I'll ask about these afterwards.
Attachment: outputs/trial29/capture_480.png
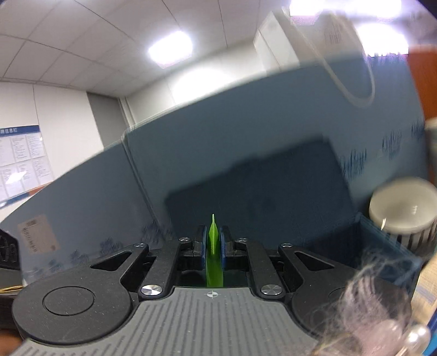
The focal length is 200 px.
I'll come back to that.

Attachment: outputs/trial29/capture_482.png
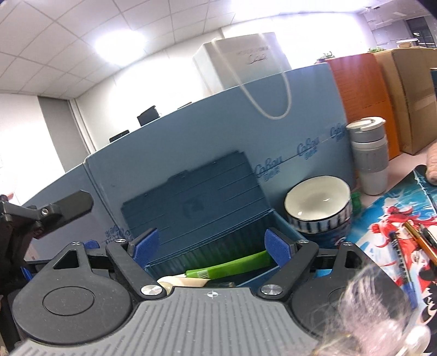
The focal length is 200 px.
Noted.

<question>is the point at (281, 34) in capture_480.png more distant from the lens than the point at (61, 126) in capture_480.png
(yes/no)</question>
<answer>No</answer>
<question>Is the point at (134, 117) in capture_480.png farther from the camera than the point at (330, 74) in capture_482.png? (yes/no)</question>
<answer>Yes</answer>
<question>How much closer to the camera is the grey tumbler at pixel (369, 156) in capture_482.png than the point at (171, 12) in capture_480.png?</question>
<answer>147 cm</answer>
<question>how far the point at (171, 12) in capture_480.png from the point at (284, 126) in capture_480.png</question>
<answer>Approx. 254 cm</answer>
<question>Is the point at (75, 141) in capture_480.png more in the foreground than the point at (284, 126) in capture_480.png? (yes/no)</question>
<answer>No</answer>
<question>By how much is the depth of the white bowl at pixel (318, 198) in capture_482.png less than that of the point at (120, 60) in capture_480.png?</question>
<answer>212 cm</answer>
